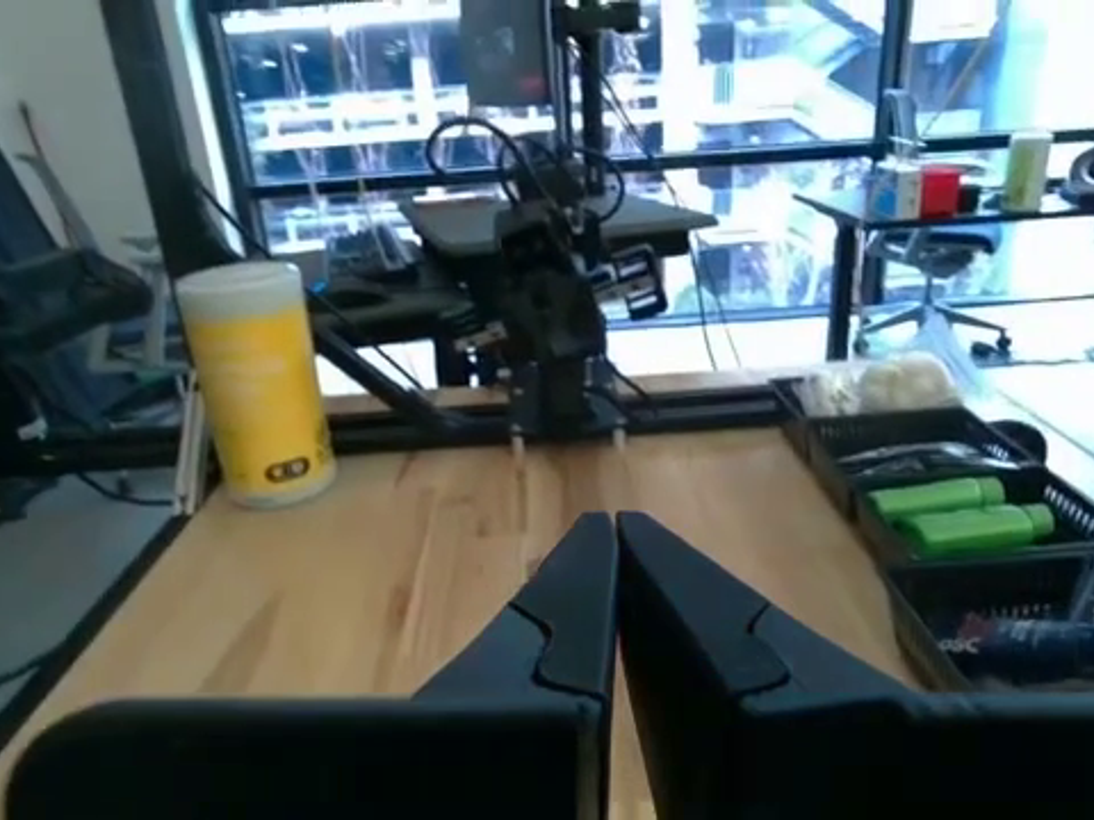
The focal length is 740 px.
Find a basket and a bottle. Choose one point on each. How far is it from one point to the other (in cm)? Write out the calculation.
Basket: pixel (1022, 588), depth ≈ 47.0 cm
Bottle: pixel (997, 527), depth ≈ 51.2 cm
Gap across the image ≈ 3.4 cm
Depth gap = 51.2 − 47.0 = 4.2 cm
Distance = √(gap across the image² + depth gap²) = √(3.4² + 4.2²) = 5.4 cm
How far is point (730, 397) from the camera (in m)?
0.841
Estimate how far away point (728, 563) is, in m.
0.573
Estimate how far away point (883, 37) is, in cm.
337.1
